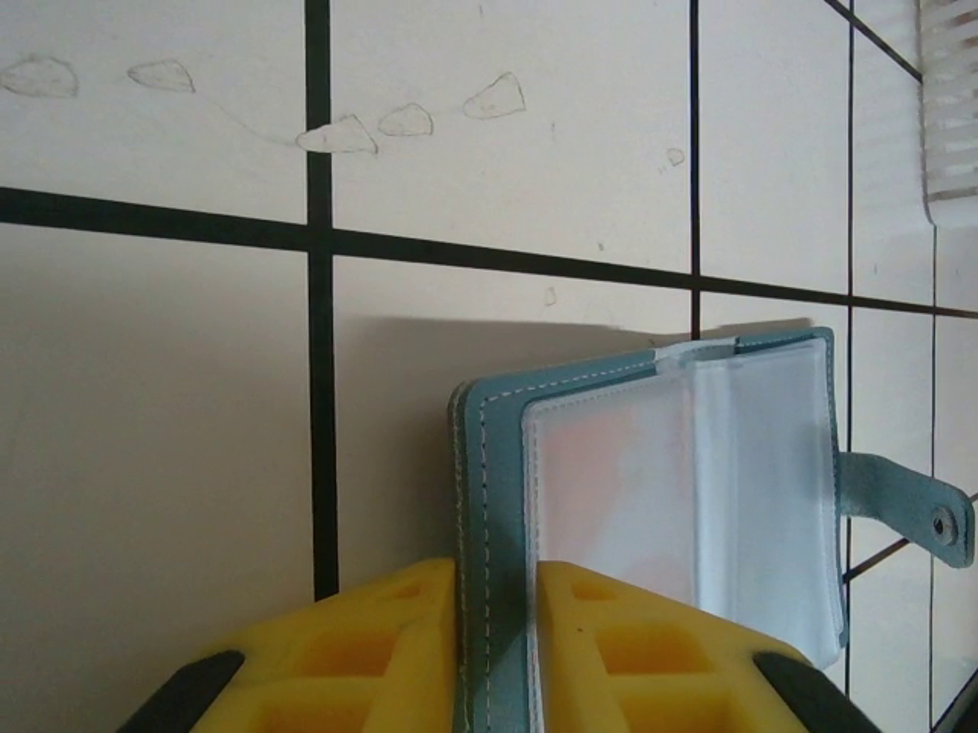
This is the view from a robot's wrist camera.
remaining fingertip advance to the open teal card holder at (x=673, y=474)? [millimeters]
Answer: 34 mm
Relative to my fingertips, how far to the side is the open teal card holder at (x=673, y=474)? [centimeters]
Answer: Right 3.7 cm
